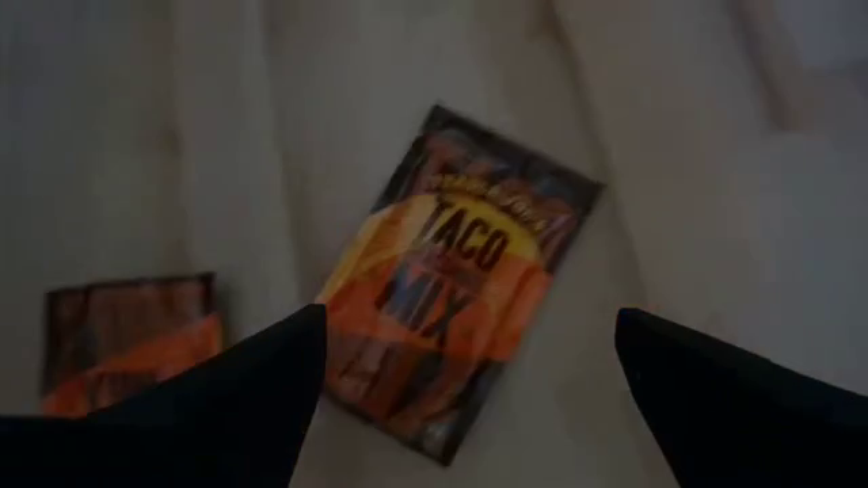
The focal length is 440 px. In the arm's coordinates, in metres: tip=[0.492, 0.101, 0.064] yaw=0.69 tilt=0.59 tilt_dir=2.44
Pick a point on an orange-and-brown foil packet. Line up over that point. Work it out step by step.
Orange-and-brown foil packet: pixel (431, 293)
Going straight down, the gripper lands at: (482, 327)
Error right in the image ~ -0.018 m
Error up in the image ~ 0.012 m
Image right, in the arm's axes = (cos(yaw), sin(yaw)) = (cos(0.69), sin(0.69)) = (0.771, 0.637)
Image up, in the arm's axes = (-sin(yaw), cos(yaw)) = (-0.637, 0.771)
Move = error right * image right + error up * image up = -0.018 * (0.771, 0.637) + 0.012 * (-0.637, 0.771) = (-0.022, -0.002) m
New position = tip + move = (0.492, 0.101) + (-0.022, -0.002) = (0.470, 0.099) m
Length of the move = sqrt((-0.022)**2 + (-0.002)**2) = 0.022 m
Lined up before moving (within 0.02 m)? 0.022 >= 0.02, so no
